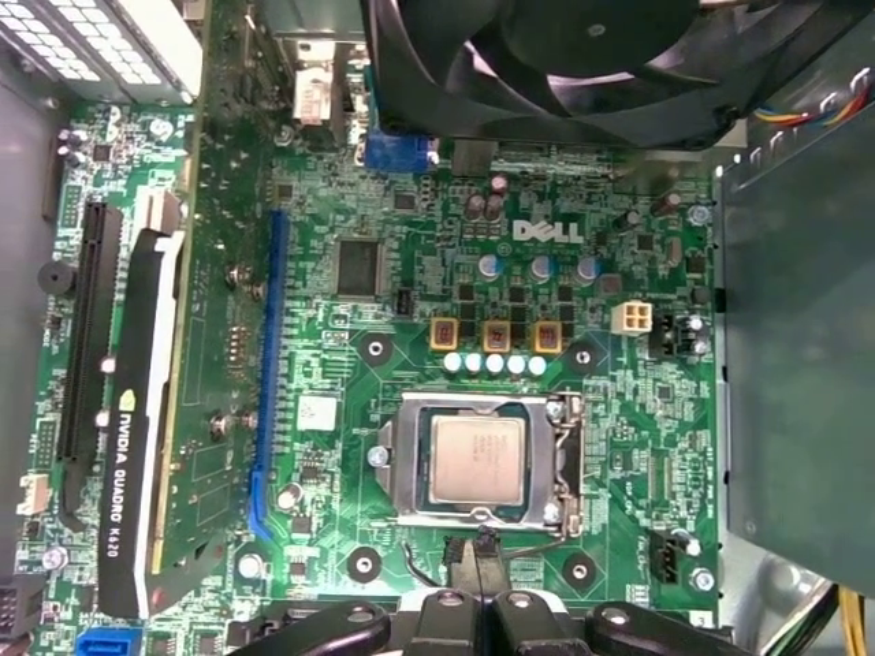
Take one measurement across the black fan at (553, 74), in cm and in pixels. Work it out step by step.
Real span ≈ 9.4 cm
Edge pixels: (375, 74), (795, 74)
Span in pixels = 795 - 375 = 420 px
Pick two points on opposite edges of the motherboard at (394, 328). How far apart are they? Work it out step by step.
Real span ≈ 24.3 cm
Edge pixels: (44, 328), (712, 328)
Span in pixels = 712 - 44 = 668 px
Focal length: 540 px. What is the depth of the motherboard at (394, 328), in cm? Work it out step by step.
Distance from the camera = focal length · real span / span in pixels = 540 · 24.3 / 668 = 19.6 cm
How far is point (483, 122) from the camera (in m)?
0.15
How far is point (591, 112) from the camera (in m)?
0.15
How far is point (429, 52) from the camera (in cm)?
12.6
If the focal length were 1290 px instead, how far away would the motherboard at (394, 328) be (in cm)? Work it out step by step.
Distance from the camera = focal length · real span / span in pixels = 1290 · 24.3 / 668 = 46.9 cm
